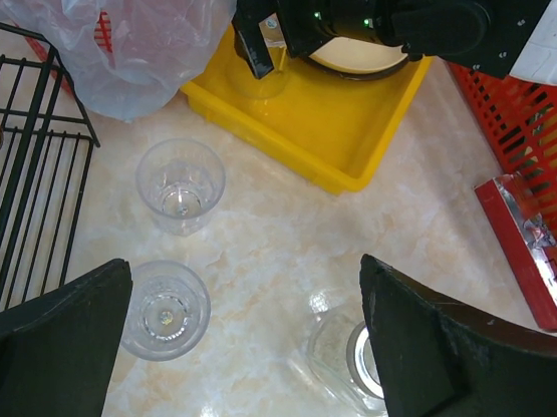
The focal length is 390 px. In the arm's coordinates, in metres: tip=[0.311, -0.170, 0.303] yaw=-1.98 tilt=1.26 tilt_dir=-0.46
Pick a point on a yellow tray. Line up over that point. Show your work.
Yellow tray: at (328, 125)
Where the gripper would land: (208, 337)
Gap right in the image ~ 0.149 m
Gap up in the image ~ 0.267 m
Image right, in the arm's axes = (cos(yaw), sin(yaw)) = (cos(-1.98), sin(-1.98)) = (-0.398, -0.917)
Image up, in the arm's axes = (-sin(yaw), cos(yaw)) = (0.917, -0.398)
Move = gap right * image right + gap up * image up = 0.149 * (-0.398, -0.917) + 0.267 * (0.917, -0.398) = (0.186, -0.243) m
Goal = tip + move = (0.311, -0.170) + (0.186, -0.243) = (0.497, -0.413) m
Distance to move = sqrt(0.186**2 + (-0.243)**2) = 0.306 m
Lined up before moving (within 0.02 m)? 0.306 >= 0.02, so no
